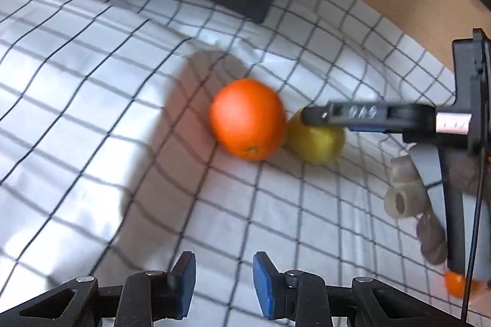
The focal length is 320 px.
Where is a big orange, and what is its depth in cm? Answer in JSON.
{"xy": [248, 118], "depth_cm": 25.8}
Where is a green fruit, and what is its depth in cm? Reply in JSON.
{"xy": [316, 145], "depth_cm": 30.3}
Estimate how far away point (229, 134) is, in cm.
26.5
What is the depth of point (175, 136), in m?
0.258
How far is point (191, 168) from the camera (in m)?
0.264
